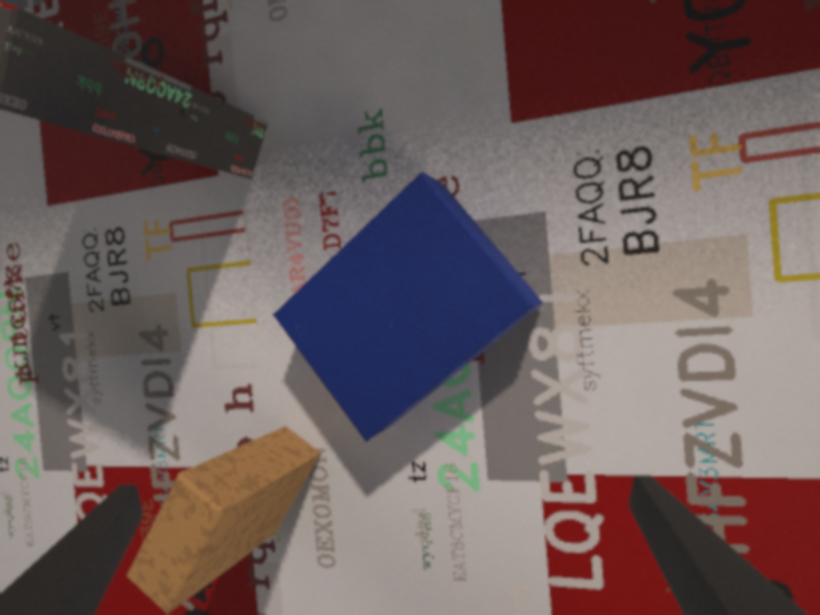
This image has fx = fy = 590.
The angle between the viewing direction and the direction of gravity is 19 deg.
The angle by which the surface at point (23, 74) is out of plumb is 0 deg.
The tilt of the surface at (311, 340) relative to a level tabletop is 0 deg.
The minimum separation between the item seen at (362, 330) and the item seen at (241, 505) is 2.7 centimeters.
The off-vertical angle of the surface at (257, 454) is 0 deg.
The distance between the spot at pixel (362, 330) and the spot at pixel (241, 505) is 5.7 centimeters.
